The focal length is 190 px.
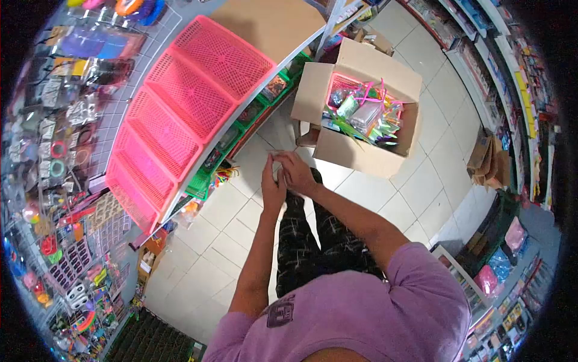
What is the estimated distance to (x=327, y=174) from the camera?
1246 mm

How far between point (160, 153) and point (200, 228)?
3.628ft

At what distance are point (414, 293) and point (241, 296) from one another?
34.6cm

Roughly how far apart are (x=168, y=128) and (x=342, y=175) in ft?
3.532

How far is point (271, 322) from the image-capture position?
22.9cm

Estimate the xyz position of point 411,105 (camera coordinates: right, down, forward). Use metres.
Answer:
(0.487, -0.297, 0.531)

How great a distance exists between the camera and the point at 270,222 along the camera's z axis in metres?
0.476

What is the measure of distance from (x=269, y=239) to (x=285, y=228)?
1.026 ft

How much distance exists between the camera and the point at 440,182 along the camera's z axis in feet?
4.075

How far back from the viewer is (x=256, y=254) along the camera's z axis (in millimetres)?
430

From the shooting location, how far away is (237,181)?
4.429 ft

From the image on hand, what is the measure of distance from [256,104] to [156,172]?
17.83 inches

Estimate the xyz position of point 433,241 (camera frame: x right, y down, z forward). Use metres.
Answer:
(1.645, 0.628, 1.467)

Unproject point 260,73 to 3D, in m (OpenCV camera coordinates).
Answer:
(-0.057, -0.279, 0.407)

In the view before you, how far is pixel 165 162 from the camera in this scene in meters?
0.461

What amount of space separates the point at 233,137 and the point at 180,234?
115.8cm

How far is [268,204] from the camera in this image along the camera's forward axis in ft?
1.601

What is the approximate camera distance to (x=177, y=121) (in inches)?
15.86
